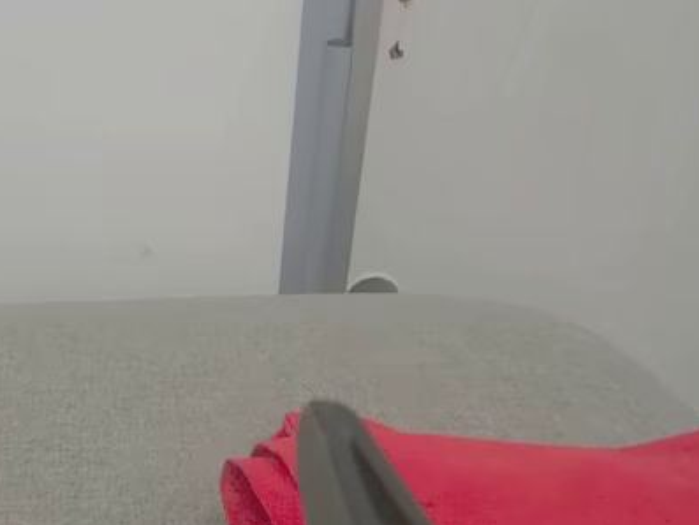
From the viewpoint of this photo, the surface at (x=249, y=485) is 265 millimeters away.
From the viewpoint of this photo, the surface at (x=611, y=497) is 296 millimeters away.
From the viewpoint of this photo, the surface at (x=537, y=0) is 679 millimeters away.
From the viewpoint of this photo, the surface at (x=249, y=418) is 370 millimeters away.
From the viewpoint of this photo, the surface at (x=256, y=436) is 361 millimeters away.
From the viewpoint of this photo, the surface at (x=238, y=92) is 605 millimeters away.
The estimated depth of the surface at (x=439, y=236) from the camera is 744 millimeters.
